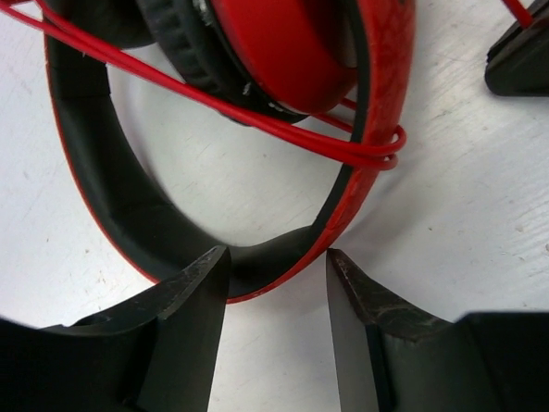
Taking the red-and-black headband as reference, the red earcup appears on the right side in the photo.
The answer for where the red earcup is vertically in the image relative to the red-and-black headband is up.
depth from camera, the red earcup vs the red-and-black headband: closer
